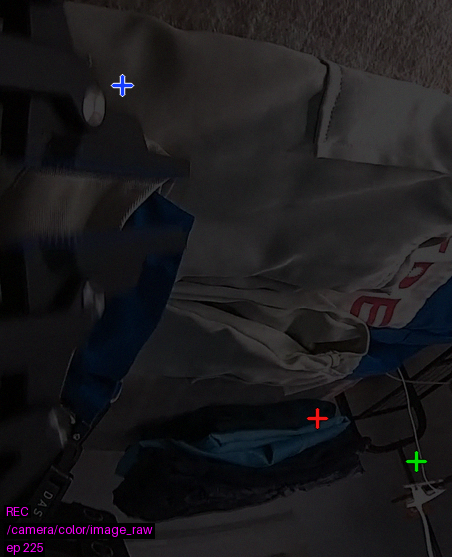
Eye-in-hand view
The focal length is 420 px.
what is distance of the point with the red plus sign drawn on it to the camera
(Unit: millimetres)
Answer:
591 mm.
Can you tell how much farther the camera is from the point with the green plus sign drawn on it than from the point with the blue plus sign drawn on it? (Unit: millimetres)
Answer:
1066 mm.
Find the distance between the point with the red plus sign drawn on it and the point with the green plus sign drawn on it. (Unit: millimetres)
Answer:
899 mm.
